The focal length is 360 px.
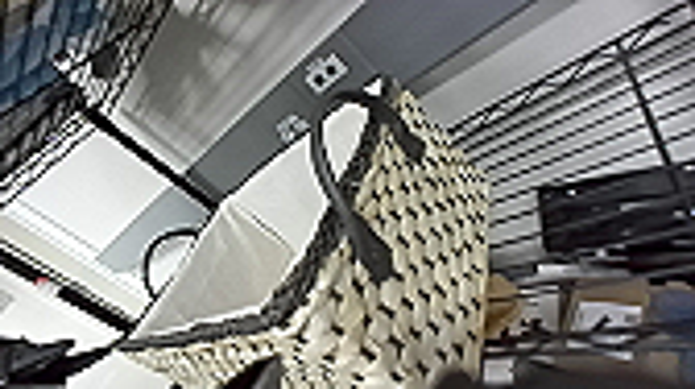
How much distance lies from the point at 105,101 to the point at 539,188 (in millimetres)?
883

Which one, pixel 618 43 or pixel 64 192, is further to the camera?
pixel 64 192

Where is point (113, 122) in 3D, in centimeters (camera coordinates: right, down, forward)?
(-53.5, -18.1, 86.0)

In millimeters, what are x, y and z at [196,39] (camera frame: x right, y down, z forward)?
(-245, -276, 626)

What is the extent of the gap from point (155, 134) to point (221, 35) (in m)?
0.36

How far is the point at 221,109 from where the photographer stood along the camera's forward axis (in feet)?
2.37

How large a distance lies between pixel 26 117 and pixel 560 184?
32.34 inches

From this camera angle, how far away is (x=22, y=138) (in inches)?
21.20

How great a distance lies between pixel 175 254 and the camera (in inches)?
49.08

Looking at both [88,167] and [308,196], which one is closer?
[308,196]

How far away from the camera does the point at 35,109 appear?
0.50m

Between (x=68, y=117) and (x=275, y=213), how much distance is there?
0.43 m

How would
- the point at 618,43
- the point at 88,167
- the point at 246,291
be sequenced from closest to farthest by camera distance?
the point at 618,43 < the point at 246,291 < the point at 88,167

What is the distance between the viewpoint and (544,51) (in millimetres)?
483

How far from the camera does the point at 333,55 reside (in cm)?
51.5

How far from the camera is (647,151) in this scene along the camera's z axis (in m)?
0.54

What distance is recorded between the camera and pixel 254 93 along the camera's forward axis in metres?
0.67

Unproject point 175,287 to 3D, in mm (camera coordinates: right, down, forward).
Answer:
(-223, 124, 498)

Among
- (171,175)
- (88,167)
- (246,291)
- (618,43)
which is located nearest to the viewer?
(618,43)

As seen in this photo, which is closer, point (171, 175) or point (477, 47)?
point (477, 47)

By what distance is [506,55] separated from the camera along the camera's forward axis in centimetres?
50.0

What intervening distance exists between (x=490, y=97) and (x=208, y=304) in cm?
51.8

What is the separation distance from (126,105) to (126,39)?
0.25m
